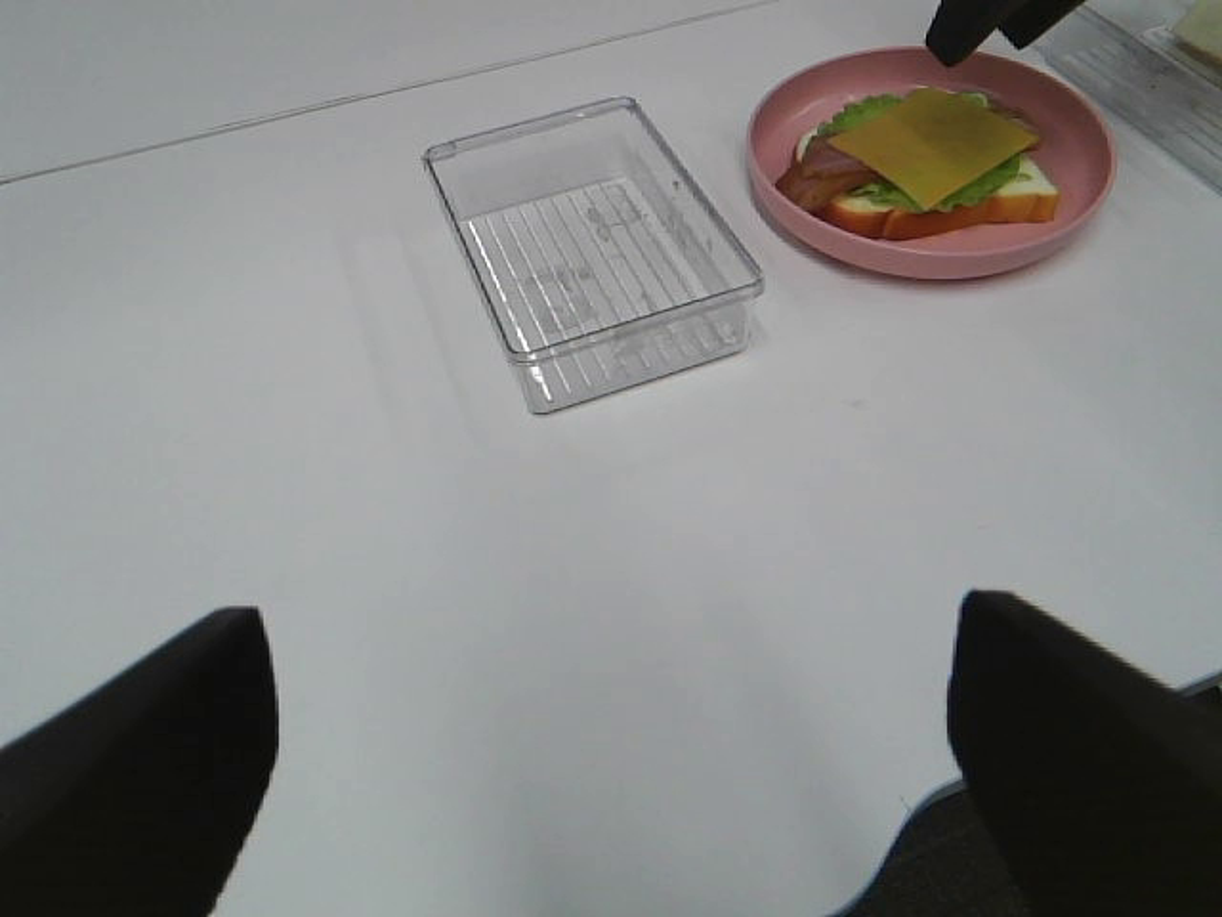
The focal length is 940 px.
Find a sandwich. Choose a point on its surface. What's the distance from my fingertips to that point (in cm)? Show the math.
Where the fingertips would meet: at (606, 664), depth ≈ 12.1 cm
Sandwich: at (930, 161), depth ≈ 53.6 cm
Forward = object depth - fingertip depth = 53.6 - 12.1 = 41.5 cm
Right of the fingertips ≈ 18.3 cm
Down from the fingertips ≈ -17.6 cm
Straight-line distance = sqrt(forward^2 + right^2 + down^2) = sqrt(41.5^2 + 18.3^2 + (-17.6)^2) = 48.7 cm
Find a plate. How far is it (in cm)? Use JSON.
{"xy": [1075, 153], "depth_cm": 56.2}
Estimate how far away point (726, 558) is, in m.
0.41
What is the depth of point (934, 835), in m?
0.34
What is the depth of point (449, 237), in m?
0.57
